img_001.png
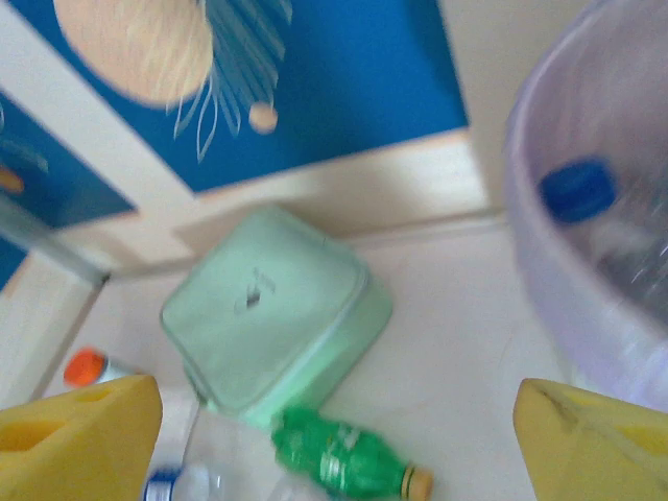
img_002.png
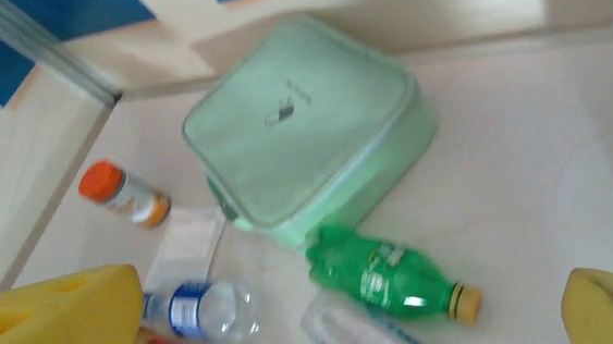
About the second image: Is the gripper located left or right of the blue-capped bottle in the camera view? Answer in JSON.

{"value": "right"}

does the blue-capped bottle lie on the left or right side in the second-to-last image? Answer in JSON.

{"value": "right"}

